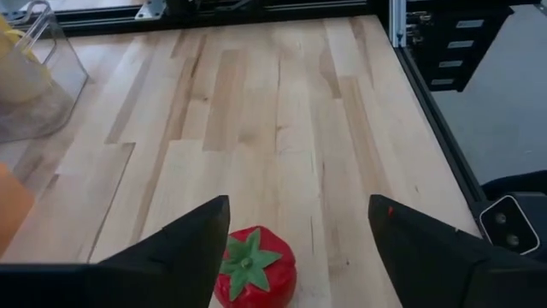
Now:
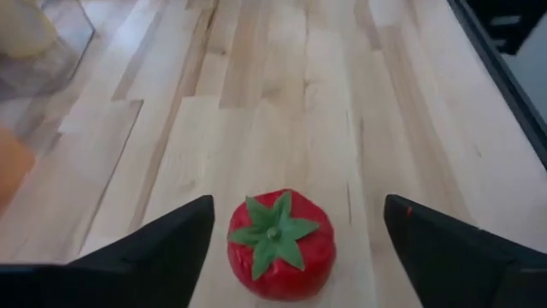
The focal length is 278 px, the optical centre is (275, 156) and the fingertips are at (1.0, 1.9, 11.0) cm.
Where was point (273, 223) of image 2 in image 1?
[246, 255]
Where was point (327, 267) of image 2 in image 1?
[290, 289]
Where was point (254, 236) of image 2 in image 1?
[231, 266]
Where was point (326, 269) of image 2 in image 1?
[288, 291]
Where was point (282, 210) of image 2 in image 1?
[253, 244]
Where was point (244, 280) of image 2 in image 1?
[223, 301]
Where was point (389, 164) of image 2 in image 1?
[345, 200]
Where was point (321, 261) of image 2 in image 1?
[282, 284]
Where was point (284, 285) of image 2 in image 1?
[254, 304]
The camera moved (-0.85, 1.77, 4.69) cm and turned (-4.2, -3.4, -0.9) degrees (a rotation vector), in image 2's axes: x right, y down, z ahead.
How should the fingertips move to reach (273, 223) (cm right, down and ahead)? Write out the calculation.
Match in image 1: (246, 255)
Lens distortion: small
Corrected for the turn = (246, 255) rotated by (4.2, 3.4, 0.9) degrees = (262, 232)
Disparity in x = 262 − 273 = -11 px
Pixels from centre = 262 − 275 = -13 px
Depth = (focal length × move right − pixels from centre × move ahead) / disparity = (278 × (-0.85) − (-13) × 4.69) / (-11) = (-236.3 − (-60.97)) / (-11) = -175.33 / (-11) = 15.9 cm
Right of the camera = (x − centre x) × depth / focal length = (273 − 275) × 15.9 / 278 = -0.1 cm
Down from the camera = (y − centre y) × depth / focal length = (223 − 156) × 15.9 / 278 = 3.8 cm
From the fingertips = (right, down, depth) − fingertips = (-0.1, 3.8, 15.9) − (1.0, 1.9, 11.0) = (-1.1, 1.9, 4.9) cm
Between the fingers? no
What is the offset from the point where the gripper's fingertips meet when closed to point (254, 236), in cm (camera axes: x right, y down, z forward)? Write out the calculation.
Match in image 1: (231, 266)
Lens distortion: small
Corrected for the turn = (231, 266) rotated by (4.2, 3.4, 0.9) degrees = (247, 242)
Disparity in x = 247 − 254 = -7 px, too small to triangulate
Estimated depth ≈ 14.6 cm
Right of the camera = (x − centre x) × depth / focal length = (254 − 275) × 14.6 / 278 = -1.1 cm
Down from the camera = (y − centre y) × depth / focal length = (236 − 156) × 14.6 / 278 = 4.2 cm
From the fingertips = (right, down, depth) − fingertips = (-1.1, 4.2, 14.6) − (1.0, 1.9, 11.0) = (-2.1, 2.3, 3.6) cm
Between the fingers? no
